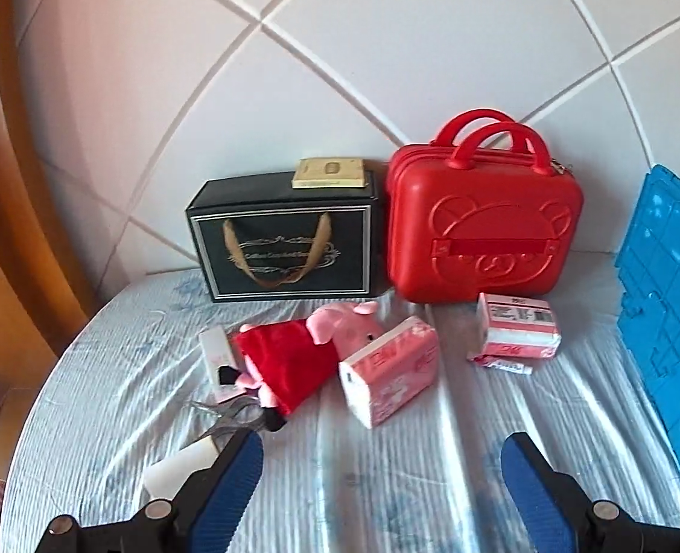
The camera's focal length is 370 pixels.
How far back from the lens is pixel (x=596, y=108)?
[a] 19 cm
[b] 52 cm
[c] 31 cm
[b] 52 cm
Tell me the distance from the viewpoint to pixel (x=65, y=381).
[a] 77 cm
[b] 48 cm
[b] 48 cm
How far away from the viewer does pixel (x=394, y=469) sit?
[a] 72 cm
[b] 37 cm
[b] 37 cm
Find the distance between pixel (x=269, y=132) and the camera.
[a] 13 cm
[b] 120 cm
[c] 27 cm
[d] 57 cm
[d] 57 cm
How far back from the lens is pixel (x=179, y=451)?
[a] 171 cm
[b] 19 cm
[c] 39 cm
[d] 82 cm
[c] 39 cm
